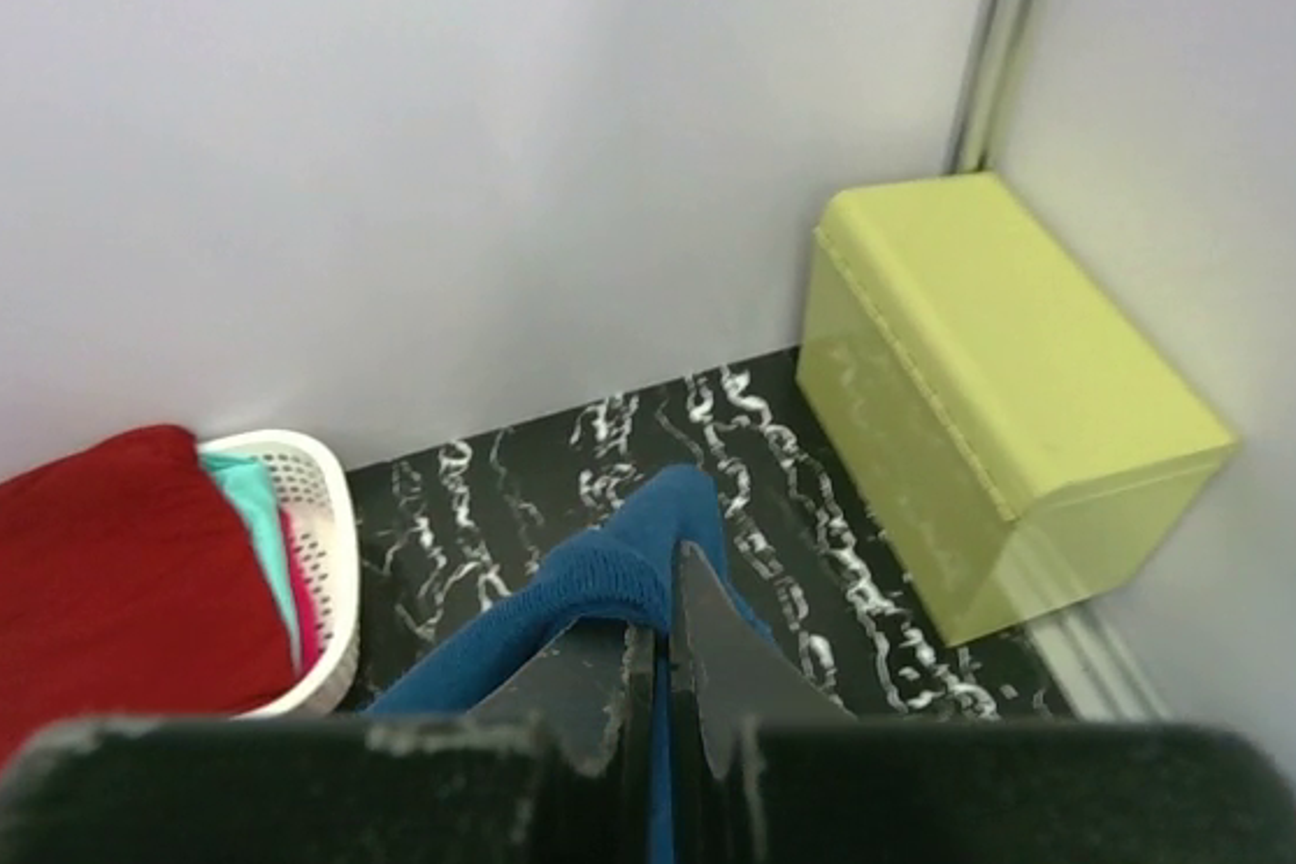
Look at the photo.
**Moving the blue cloth located at (607, 572) horizontally to reach the yellow-green box located at (1025, 447): right or left?**
right

**Can you tell me if the yellow-green box located at (1025, 447) is too wide for a gripper that opens to 50 cm?**
no

**If the robot picked up the white basket located at (314, 498), would it need to carry it left or right to reach the yellow-green box located at (1025, 447)?**
right

**In this wrist-camera image, is the yellow-green box located at (1025, 447) farther from the camera than the blue cloth located at (607, 572) or closer to it?**
farther

**Which way does the blue cloth located at (607, 572) need to move relative to the camera to reach the white basket located at (314, 498), farther or closer?**
farther

